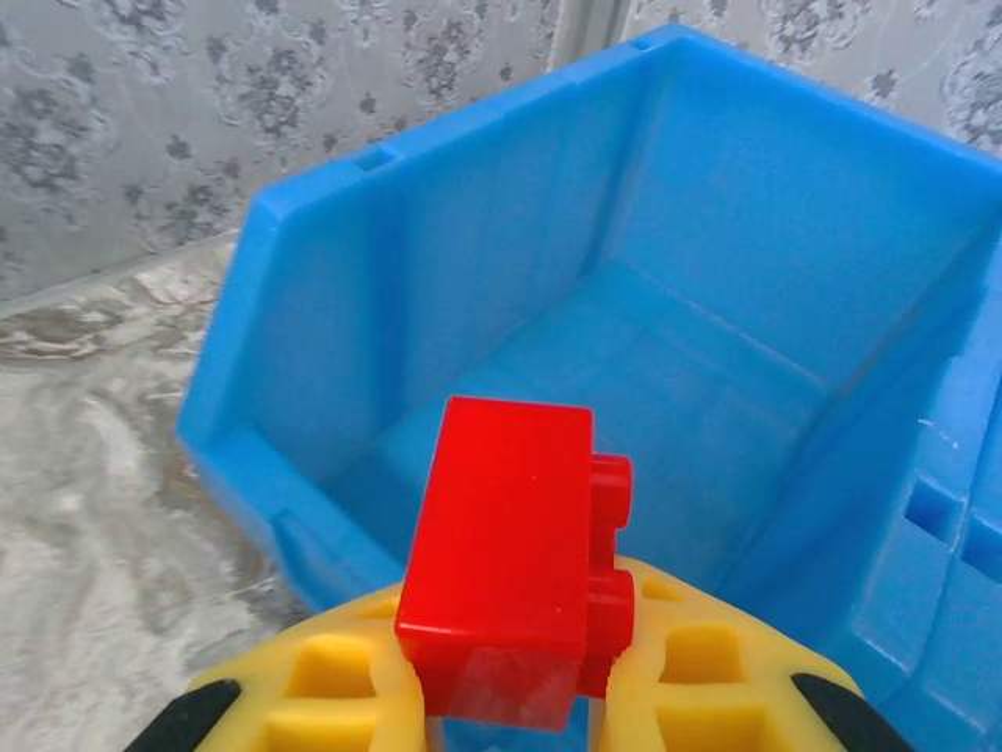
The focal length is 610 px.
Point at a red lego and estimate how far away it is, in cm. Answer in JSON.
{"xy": [517, 602], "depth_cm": 6.2}
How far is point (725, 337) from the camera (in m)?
0.290
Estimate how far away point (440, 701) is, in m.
0.068
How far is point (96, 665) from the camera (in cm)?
16.9
